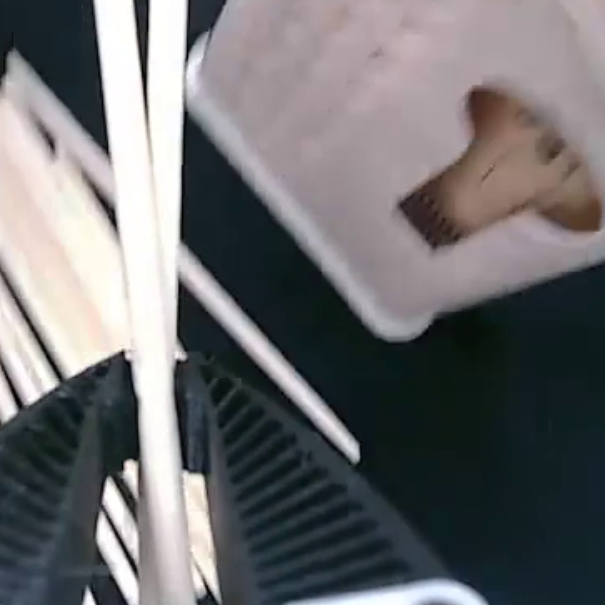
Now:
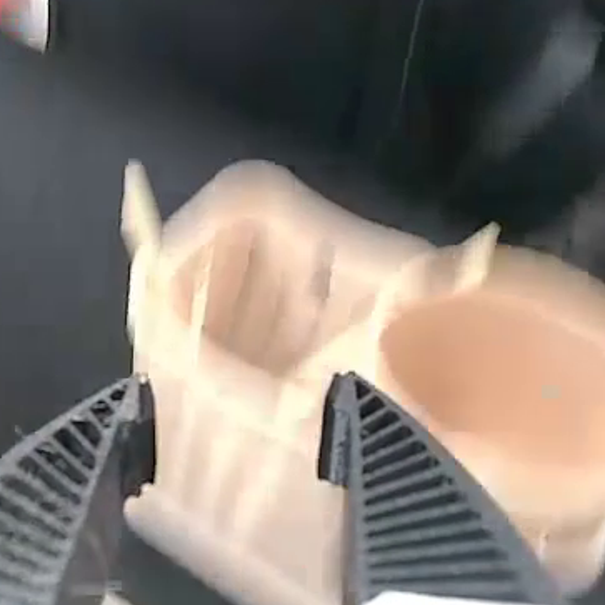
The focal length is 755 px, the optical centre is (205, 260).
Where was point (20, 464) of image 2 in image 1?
on the gripper
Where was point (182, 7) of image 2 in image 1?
out of view
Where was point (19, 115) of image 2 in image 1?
out of view
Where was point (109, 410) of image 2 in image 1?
on the gripper
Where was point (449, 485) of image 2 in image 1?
on the gripper
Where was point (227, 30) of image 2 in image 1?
out of view
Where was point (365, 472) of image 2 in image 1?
on the gripper
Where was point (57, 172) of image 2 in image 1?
out of view
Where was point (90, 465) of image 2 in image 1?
on the gripper
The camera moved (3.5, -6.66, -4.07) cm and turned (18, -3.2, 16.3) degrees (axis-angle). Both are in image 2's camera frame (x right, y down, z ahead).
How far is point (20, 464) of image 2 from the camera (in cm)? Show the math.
Match in image 1: it moves with the camera, so can't triangulate
Depth by eye ≈ 10.3 cm
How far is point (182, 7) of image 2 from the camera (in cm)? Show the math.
Match in image 1: out of view, so can't triangulate
Depth by eye ≈ 53.3 cm
